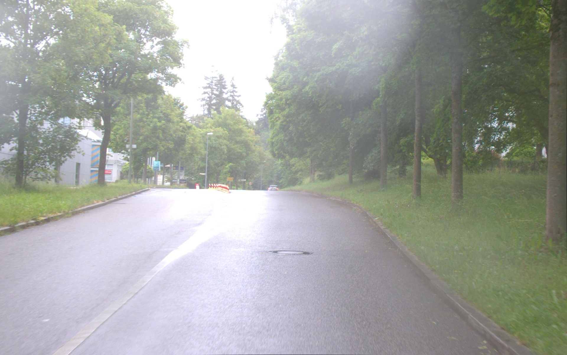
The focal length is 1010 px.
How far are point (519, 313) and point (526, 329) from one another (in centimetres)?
82

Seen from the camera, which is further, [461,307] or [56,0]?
[56,0]

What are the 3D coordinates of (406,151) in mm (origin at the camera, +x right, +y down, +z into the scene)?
(5817, -1061, 47236)

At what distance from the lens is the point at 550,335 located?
815 centimetres

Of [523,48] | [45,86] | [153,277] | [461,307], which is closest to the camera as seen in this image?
[461,307]

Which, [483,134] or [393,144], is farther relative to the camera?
[393,144]

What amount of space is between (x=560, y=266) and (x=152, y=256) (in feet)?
20.1

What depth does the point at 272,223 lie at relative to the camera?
2376cm

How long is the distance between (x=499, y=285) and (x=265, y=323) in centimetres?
298

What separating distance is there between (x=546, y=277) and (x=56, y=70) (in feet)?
97.9

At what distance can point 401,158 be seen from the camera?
176 ft

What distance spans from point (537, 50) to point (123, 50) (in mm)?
25601

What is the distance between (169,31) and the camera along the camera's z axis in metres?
51.5

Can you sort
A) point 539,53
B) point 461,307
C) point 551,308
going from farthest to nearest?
point 539,53
point 461,307
point 551,308

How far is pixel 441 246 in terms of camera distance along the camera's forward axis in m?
16.0

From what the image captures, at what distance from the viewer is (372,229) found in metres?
22.3

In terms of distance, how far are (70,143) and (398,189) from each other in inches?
520

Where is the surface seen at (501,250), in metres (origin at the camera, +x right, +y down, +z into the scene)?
(3.17, 1.09, 14.54)

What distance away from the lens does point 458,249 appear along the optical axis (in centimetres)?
1506

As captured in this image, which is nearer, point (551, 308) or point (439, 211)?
point (551, 308)

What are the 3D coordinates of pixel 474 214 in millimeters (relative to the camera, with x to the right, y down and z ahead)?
(4325, 896, 22674)

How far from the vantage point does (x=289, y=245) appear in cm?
1739

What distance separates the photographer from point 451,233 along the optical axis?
1899 cm
